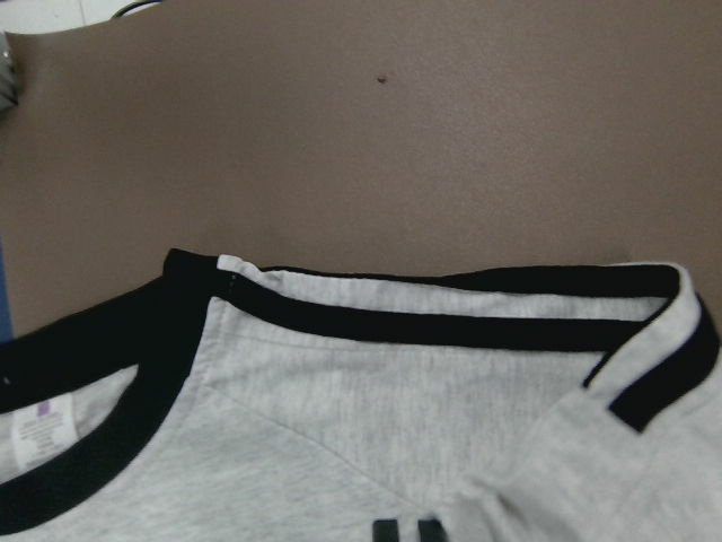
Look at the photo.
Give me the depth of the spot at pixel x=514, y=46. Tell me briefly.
21.9 centimeters.
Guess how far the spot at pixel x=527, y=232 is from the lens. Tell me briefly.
Approximately 20.1 centimeters.
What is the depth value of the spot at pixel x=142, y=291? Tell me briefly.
Looks like 21.2 centimeters.
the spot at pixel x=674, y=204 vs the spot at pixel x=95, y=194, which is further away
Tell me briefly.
I'd go with the spot at pixel x=95, y=194.
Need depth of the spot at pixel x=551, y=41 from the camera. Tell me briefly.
Roughly 21.8 centimeters.
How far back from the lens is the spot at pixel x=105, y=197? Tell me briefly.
About 22.8 centimeters.
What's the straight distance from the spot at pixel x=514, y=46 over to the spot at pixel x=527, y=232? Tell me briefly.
About 8.1 centimeters.
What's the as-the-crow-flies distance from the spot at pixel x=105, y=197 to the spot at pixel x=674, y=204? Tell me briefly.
About 23.2 centimeters apart.
